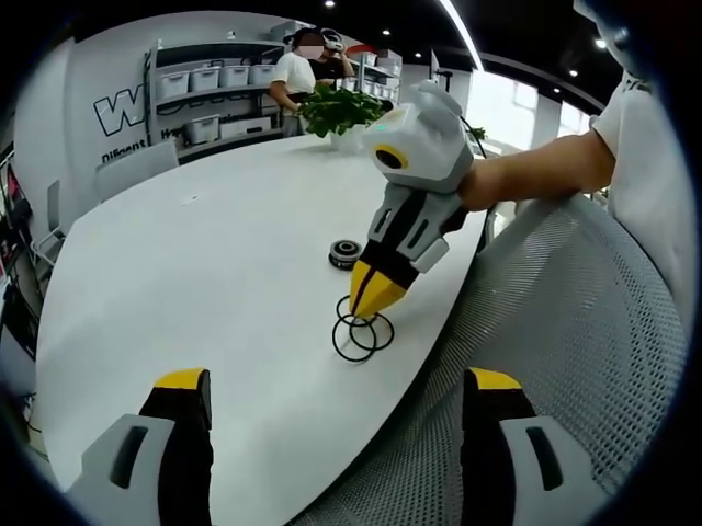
(1) Point to a plant. It may not be in the frame, in which case answer "can't see it".
Solution: (341, 110)
(2) The spot at pixel (259, 206) is how far from the camera? Tell me briefly.
Solution: That's 0.428 m.
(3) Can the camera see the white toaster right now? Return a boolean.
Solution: false
